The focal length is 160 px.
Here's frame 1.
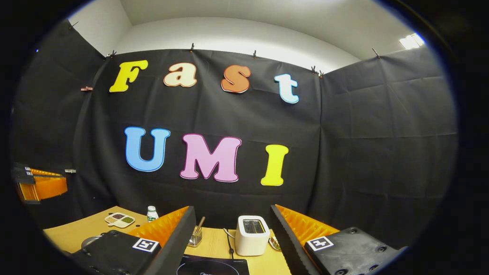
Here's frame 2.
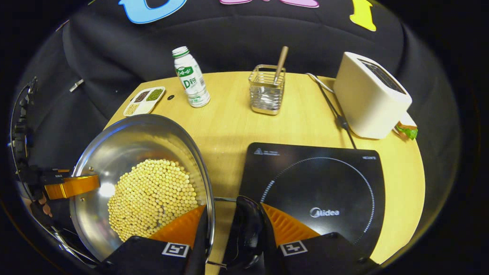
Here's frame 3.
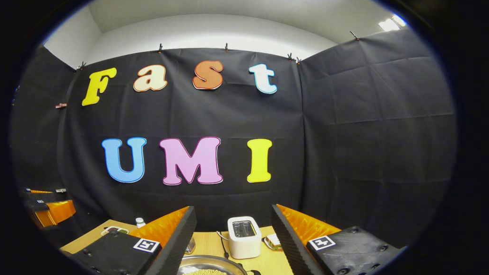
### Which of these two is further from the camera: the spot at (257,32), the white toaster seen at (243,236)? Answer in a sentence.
The spot at (257,32), it's more distant.

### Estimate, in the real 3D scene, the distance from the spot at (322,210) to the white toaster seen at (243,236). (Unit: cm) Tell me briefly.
About 69.0 cm, straight-line.

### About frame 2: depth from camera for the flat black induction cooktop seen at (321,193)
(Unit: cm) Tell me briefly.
About 20.7 cm from the camera.

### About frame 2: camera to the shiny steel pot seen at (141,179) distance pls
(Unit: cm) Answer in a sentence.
I'd say 18.9 cm.

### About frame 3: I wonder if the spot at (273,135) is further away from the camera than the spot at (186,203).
Yep

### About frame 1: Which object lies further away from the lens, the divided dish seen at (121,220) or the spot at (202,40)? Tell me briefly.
The spot at (202,40), by depth.

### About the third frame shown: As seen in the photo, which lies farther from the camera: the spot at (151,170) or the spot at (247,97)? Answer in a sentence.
The spot at (247,97) is the more distant one.

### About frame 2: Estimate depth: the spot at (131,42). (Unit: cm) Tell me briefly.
Close to 41.7 cm.

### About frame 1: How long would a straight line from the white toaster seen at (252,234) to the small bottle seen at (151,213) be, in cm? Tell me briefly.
Close to 46.6 cm.

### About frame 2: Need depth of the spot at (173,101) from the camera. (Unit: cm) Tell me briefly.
About 47.6 cm.

